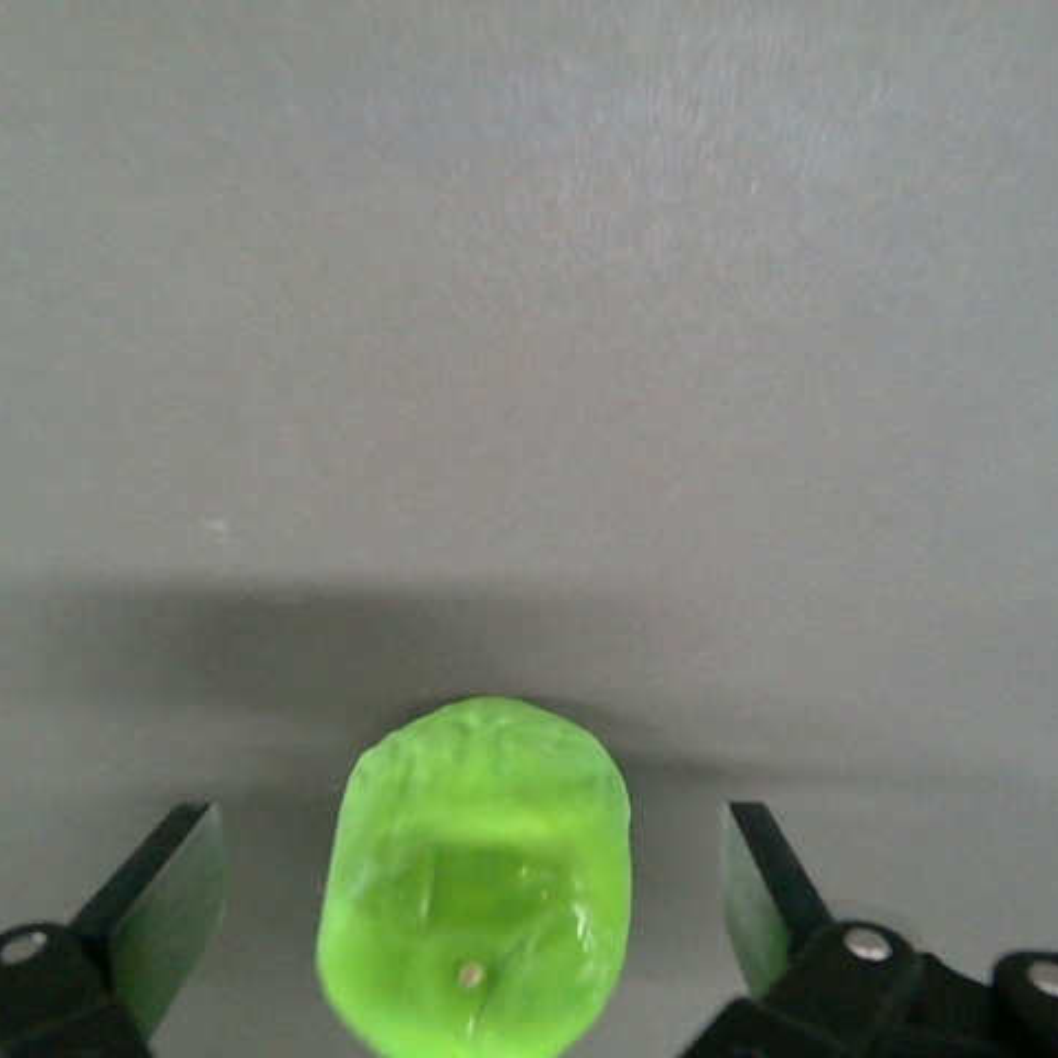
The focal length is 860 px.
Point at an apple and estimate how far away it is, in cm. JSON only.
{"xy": [477, 884], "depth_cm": 14.6}
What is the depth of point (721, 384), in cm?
19.9
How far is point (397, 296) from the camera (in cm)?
19.6
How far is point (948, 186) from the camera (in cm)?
19.2
